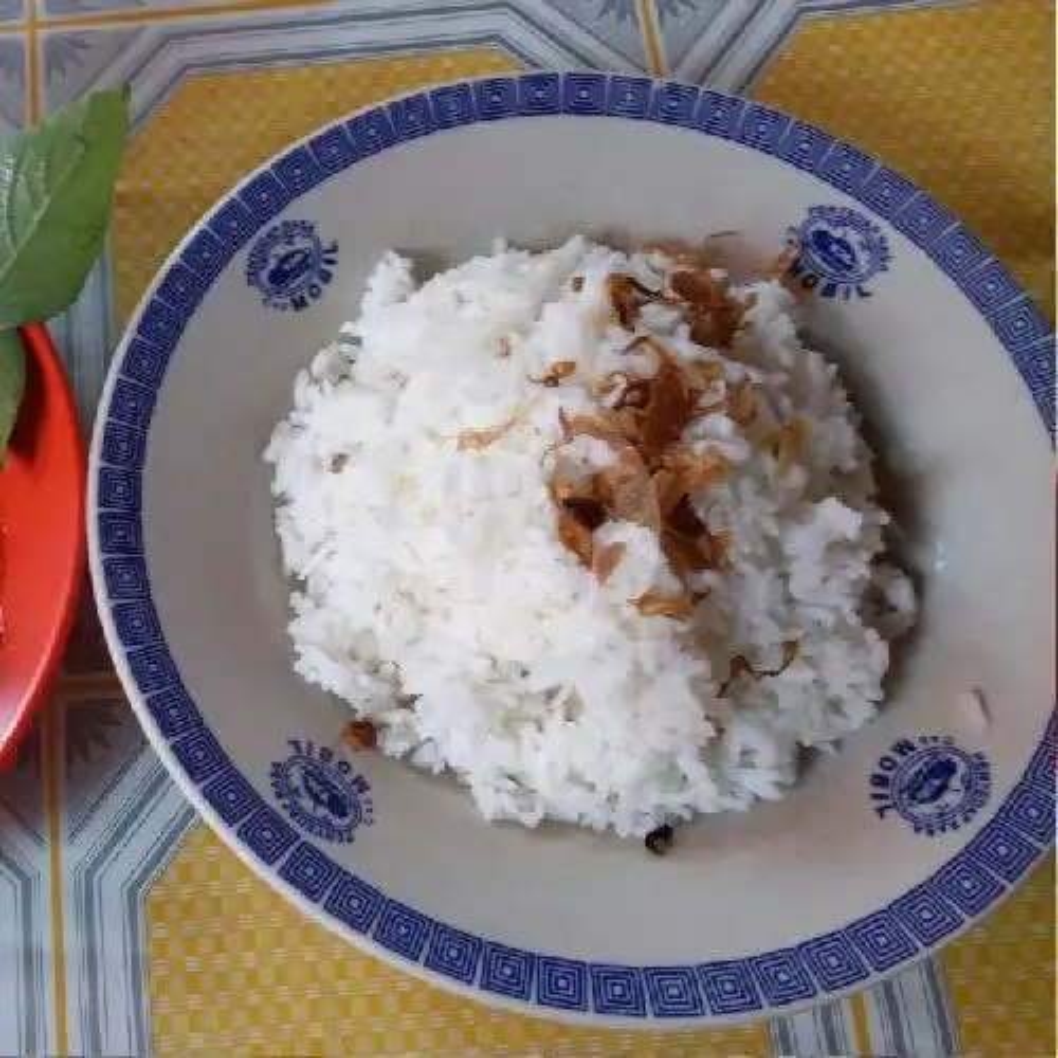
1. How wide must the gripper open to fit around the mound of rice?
To fit around the mound of rice, the fingers should spread 0.14 m.
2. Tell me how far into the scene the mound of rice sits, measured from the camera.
The distance from the camera to the mound of rice is 0.43 m.
